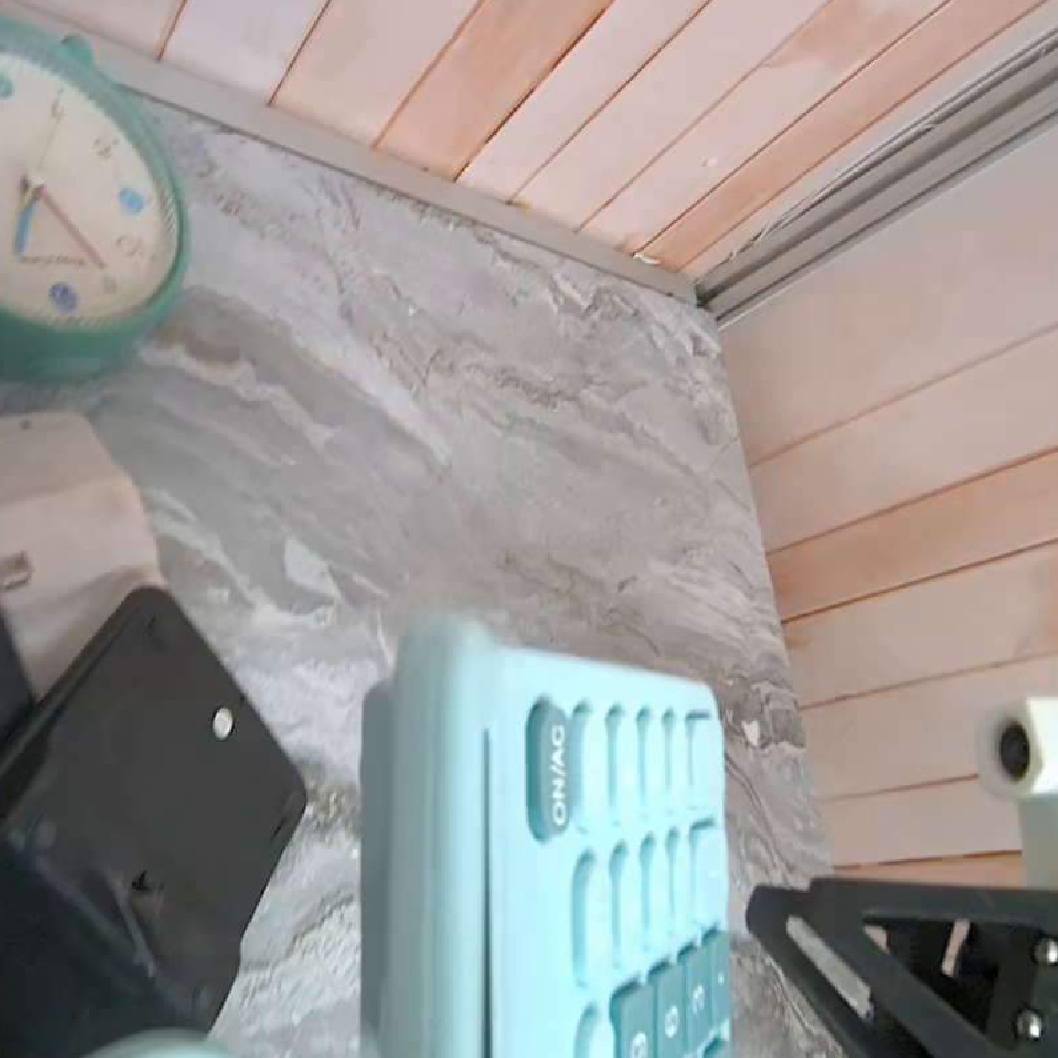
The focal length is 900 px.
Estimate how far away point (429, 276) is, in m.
0.512
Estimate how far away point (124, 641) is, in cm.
31.1
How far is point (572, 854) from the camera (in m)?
0.120
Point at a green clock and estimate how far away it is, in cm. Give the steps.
Pixel: (3, 172)
Opposite edges: (15, 21), (15, 377)
Size in the image = 377 - 21 = 356 px
Physical size ~ 12.9 cm
Distance = focal length * physical size / size in the image = 900 * 12.9 / 356 = 32.6 cm
